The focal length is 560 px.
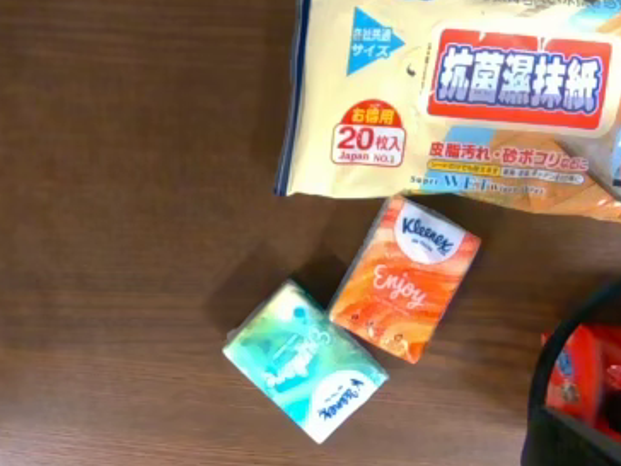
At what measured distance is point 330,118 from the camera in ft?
0.966

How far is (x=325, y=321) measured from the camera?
0.294 metres

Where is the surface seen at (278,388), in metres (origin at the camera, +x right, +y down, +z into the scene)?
(-0.017, 0.082, 0.292)

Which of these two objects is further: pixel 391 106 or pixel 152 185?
pixel 152 185

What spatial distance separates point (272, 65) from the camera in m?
0.322

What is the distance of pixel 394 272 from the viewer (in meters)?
0.294

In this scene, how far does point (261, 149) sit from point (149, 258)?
0.092 meters

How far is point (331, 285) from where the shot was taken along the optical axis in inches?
12.65

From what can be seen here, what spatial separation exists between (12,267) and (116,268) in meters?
0.066

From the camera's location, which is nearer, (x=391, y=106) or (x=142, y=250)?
(x=391, y=106)

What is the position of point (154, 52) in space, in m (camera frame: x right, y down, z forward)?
(-0.093, -0.107, 0.322)

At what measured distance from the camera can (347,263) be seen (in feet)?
1.054

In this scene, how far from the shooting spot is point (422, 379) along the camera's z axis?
32.2 cm

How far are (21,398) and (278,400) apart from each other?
16.3 cm

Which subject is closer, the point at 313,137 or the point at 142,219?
the point at 313,137

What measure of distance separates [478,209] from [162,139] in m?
0.186

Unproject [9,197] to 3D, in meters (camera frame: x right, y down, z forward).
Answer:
(-0.183, -0.022, 0.321)

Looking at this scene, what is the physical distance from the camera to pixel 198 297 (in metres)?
0.321

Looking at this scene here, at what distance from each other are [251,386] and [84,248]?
129mm

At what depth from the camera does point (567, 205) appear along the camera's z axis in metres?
0.302

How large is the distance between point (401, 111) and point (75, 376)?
24.2cm
